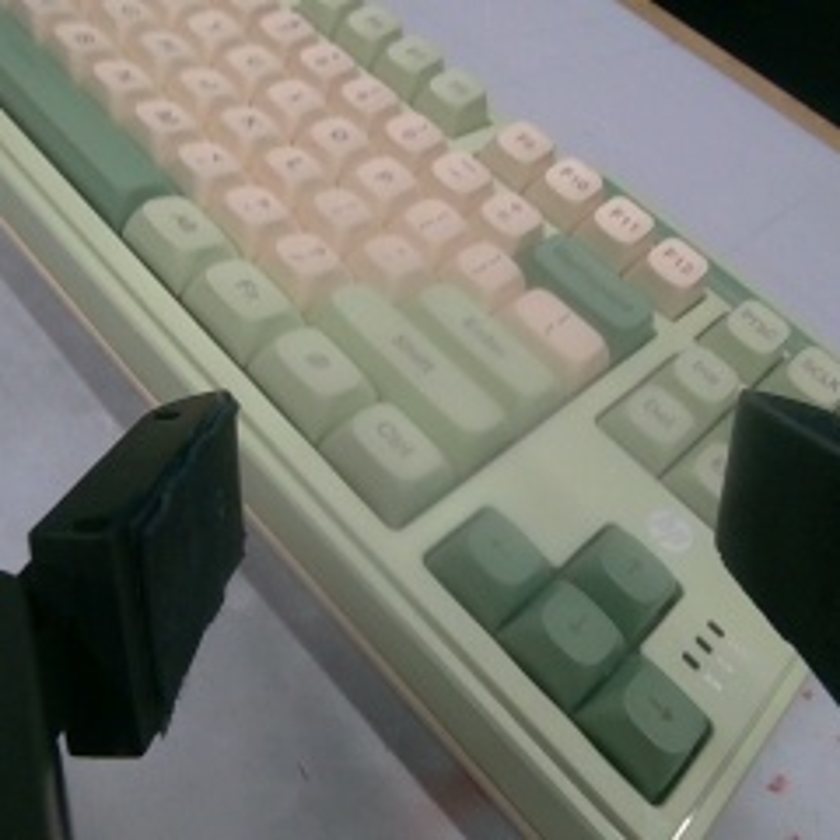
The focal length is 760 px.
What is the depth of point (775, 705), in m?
0.143
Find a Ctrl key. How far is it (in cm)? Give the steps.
Pixel: (383, 456)
Opposite edges: (352, 420), (427, 502)
Size in pixels = sqrt((427 - 352)**2 + (502 - 420)**2) = 111 px
Actual size ~ 2.2 cm
Distance from the camera = focal length * actual size / size in pixels = 760 * 2.2 / 111 = 15.1 cm
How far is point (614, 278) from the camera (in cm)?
19.5
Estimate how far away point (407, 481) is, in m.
0.144
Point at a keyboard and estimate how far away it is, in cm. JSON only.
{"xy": [334, 246], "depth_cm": 18.3}
